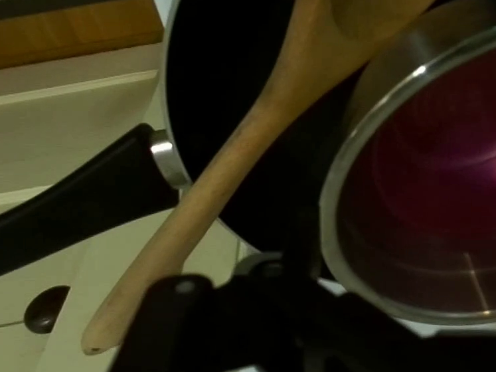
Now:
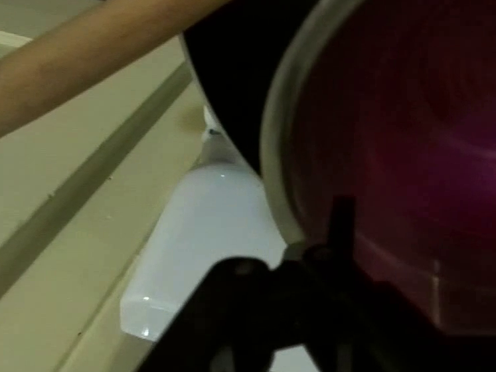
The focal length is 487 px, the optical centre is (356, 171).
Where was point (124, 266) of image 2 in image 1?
hidden
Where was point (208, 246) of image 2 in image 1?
hidden
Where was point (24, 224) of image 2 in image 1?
hidden
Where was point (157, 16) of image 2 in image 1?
[200, 222]
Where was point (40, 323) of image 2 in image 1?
out of view
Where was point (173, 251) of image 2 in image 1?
hidden
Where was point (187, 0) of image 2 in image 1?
[214, 204]
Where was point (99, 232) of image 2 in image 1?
hidden
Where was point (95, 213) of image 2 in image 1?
hidden
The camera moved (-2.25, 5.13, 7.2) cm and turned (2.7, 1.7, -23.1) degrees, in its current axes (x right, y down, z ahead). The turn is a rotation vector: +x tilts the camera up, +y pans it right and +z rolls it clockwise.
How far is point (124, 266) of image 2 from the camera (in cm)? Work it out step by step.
In image 1: hidden, so can't triangulate
Estimated depth ≈ 32.5 cm
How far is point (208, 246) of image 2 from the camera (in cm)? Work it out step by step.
In image 1: hidden, so can't triangulate
Estimated depth ≈ 26.6 cm
